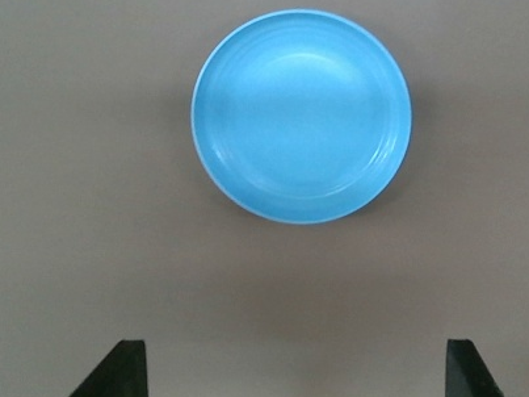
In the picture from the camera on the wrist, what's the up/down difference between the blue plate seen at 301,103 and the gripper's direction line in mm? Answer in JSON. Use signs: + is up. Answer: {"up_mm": 86}
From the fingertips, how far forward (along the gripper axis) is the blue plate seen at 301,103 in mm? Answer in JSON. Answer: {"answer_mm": 316}
